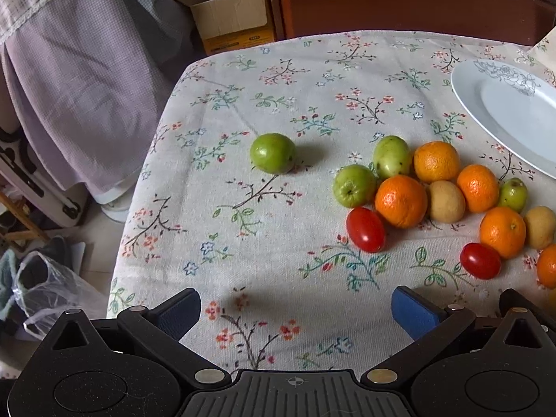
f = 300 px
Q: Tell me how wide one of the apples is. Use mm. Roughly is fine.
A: ~32 mm
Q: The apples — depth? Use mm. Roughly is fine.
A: ~194 mm
